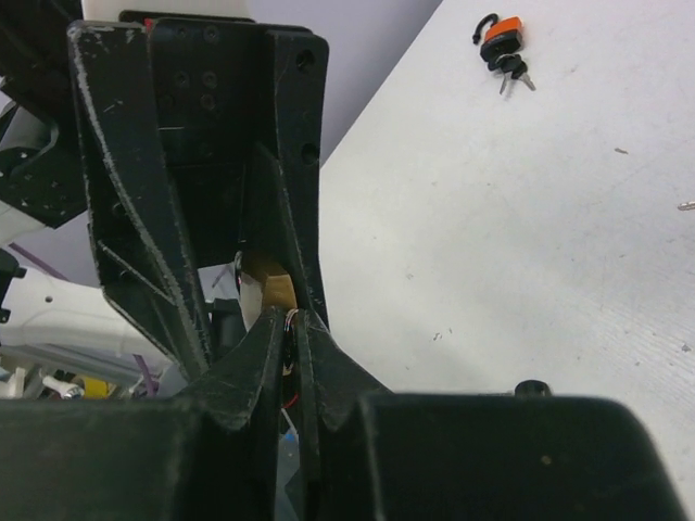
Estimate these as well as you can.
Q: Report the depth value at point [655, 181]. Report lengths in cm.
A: I'd say 41.4 cm.
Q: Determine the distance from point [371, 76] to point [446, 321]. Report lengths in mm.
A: Best guess: 457 mm.
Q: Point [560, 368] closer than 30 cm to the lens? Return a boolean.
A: False
